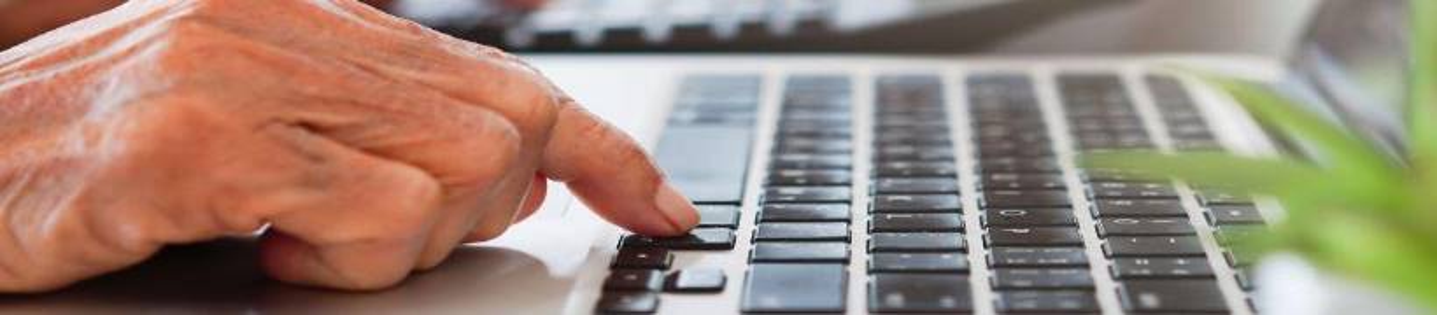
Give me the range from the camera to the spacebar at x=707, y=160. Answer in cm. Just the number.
47.3
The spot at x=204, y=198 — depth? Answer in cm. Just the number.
37.3
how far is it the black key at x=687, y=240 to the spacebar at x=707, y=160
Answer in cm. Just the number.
5.9
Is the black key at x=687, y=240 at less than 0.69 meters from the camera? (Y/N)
Y.
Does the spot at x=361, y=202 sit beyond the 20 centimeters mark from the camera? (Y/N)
Y.
